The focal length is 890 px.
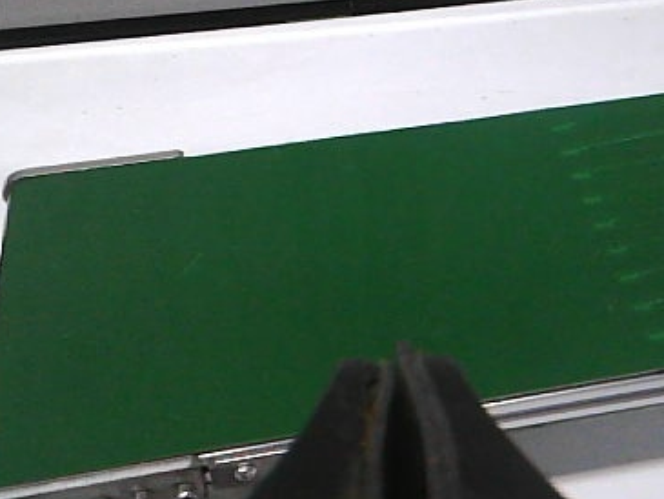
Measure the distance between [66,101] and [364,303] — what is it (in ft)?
0.913

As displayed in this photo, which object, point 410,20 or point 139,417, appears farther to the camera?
point 410,20

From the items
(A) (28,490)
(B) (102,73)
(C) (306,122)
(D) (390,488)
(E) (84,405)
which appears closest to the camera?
(D) (390,488)

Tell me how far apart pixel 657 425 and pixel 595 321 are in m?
0.053

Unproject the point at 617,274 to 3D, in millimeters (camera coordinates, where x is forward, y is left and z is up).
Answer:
(359, -117, -10)

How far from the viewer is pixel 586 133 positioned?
40.9cm

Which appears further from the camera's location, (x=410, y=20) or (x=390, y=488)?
(x=410, y=20)

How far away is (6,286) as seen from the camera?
37.2 cm

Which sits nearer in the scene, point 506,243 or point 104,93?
point 506,243

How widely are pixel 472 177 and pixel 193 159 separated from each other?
0.417 ft

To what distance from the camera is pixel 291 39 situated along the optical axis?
22.68 inches

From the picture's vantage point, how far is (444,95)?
53.3 centimetres

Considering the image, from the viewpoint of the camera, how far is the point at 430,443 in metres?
0.093

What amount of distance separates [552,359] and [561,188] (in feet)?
0.292

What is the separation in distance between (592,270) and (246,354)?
0.143 m

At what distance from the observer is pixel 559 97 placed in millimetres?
526

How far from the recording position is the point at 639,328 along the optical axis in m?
0.342

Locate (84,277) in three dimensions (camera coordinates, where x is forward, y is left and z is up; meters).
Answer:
(0.372, 0.100, -0.011)

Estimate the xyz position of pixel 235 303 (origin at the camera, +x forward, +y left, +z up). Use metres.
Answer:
(0.361, 0.038, -0.021)

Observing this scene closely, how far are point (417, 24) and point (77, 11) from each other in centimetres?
21.7

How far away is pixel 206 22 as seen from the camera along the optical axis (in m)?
0.588

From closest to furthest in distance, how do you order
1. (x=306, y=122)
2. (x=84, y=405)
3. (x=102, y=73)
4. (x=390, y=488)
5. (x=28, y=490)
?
(x=390, y=488) → (x=28, y=490) → (x=84, y=405) → (x=306, y=122) → (x=102, y=73)

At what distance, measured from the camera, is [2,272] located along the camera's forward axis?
1.238 feet
